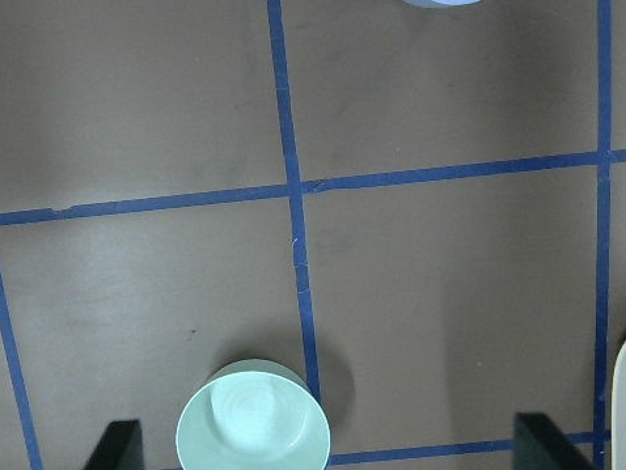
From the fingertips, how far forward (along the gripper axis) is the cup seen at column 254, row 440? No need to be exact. approx. 33 cm
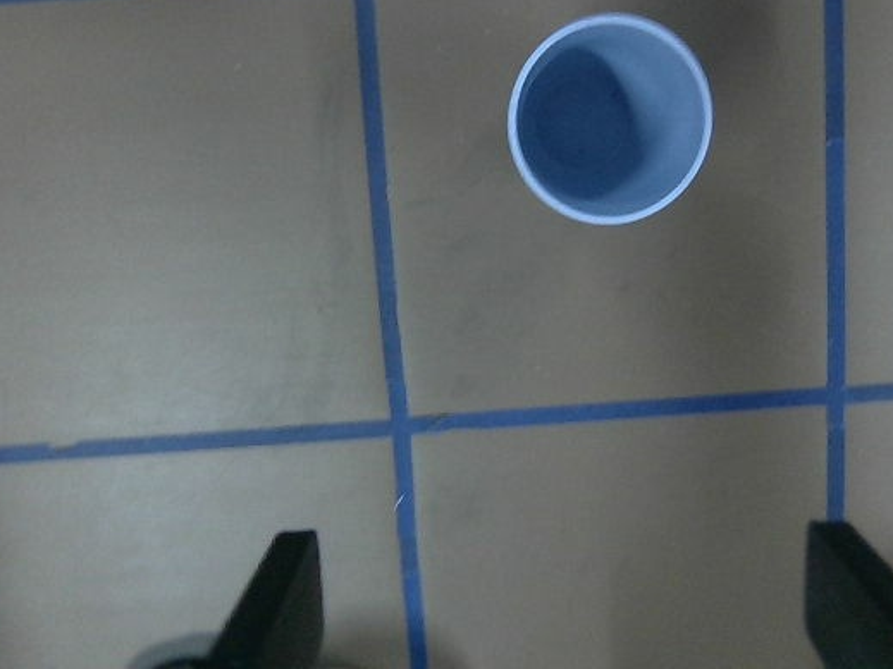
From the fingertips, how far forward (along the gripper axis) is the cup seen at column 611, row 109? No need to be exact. approx. 25 cm
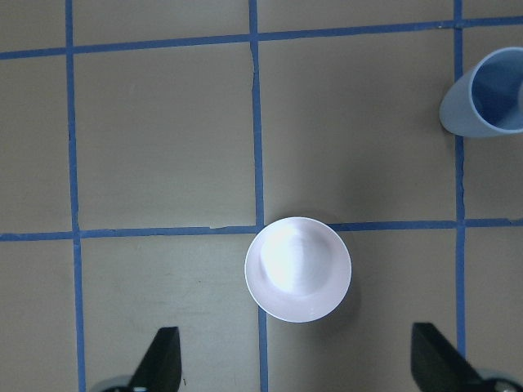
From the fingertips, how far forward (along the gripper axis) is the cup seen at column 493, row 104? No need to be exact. approx. 28 cm
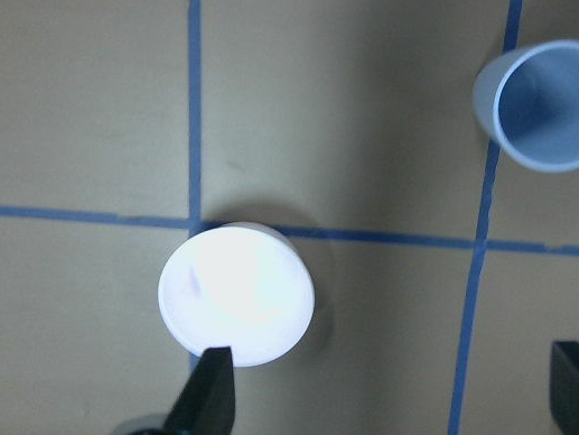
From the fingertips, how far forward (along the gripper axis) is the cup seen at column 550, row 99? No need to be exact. approx. 23 cm
